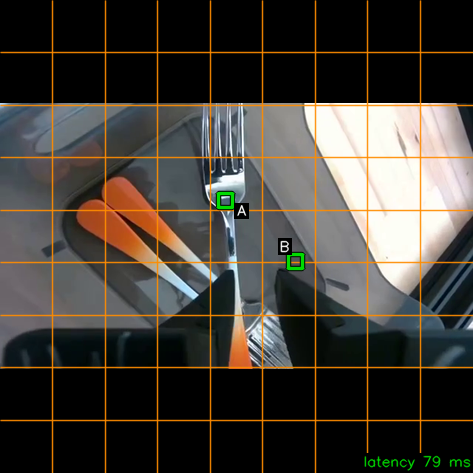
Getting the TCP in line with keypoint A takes 1.6 centimetres to the left and 2.3 centimetres up.
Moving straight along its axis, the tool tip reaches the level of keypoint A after 5.9 centimetres.
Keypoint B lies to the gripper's right.
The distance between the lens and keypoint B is 18.9 centimetres.
